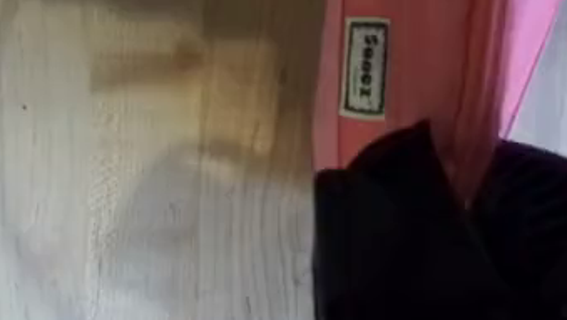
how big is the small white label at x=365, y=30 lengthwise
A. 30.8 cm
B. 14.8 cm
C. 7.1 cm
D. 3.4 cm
D. 3.4 cm
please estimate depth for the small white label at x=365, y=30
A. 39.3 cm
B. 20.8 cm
B. 20.8 cm
